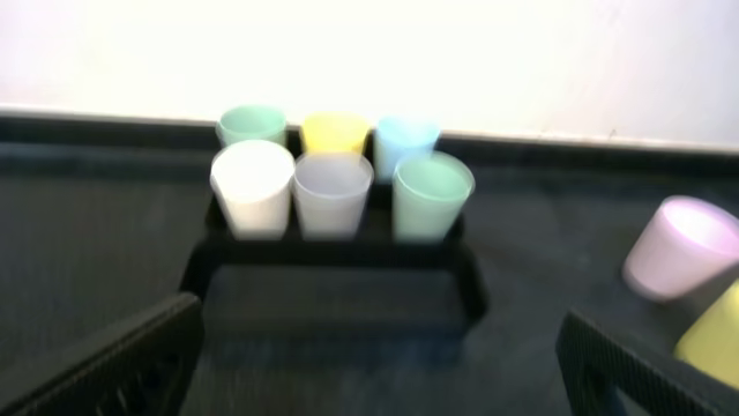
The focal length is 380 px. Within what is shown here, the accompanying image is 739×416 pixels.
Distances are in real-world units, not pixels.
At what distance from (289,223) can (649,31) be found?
473 millimetres

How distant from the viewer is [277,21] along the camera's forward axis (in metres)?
0.407

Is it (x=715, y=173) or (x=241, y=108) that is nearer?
(x=241, y=108)

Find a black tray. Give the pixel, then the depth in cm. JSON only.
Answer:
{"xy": [335, 302], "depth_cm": 35.6}

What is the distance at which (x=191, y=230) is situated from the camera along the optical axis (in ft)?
1.344

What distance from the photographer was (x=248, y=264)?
371 millimetres

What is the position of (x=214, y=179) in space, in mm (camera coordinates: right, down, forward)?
(-135, -27, 344)

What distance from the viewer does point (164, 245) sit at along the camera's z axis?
390 millimetres

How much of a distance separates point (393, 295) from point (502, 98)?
294 mm

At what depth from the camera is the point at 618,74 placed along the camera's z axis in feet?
1.531

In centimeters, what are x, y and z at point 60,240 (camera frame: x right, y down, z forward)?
(-31.1, 3.3, 38.3)

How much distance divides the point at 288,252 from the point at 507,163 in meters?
0.349

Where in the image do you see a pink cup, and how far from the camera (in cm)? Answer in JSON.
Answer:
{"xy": [684, 245], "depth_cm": 34.9}

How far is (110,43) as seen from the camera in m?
0.418

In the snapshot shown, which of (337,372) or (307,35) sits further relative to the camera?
(307,35)

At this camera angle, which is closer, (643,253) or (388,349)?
(388,349)

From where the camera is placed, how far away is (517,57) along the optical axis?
447 mm

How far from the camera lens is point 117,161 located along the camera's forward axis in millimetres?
488

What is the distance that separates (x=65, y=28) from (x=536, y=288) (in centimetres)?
58.5
